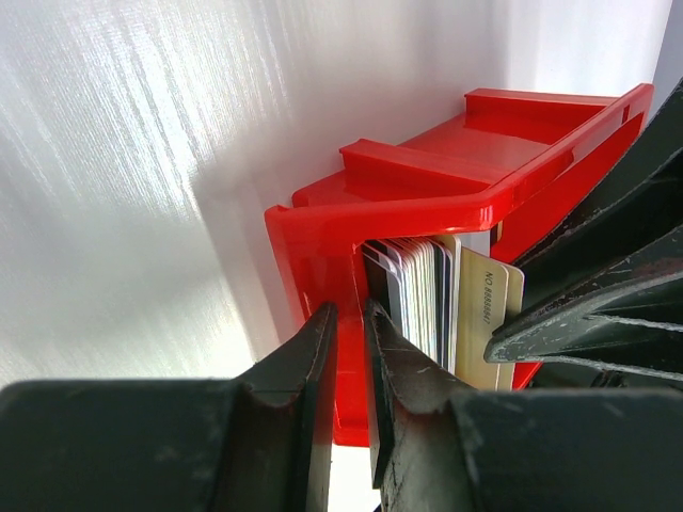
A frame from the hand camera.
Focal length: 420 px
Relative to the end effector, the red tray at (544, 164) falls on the right.
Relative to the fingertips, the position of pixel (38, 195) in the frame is higher.
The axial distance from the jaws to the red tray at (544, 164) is 0.027m.
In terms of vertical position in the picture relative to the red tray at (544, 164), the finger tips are further down.
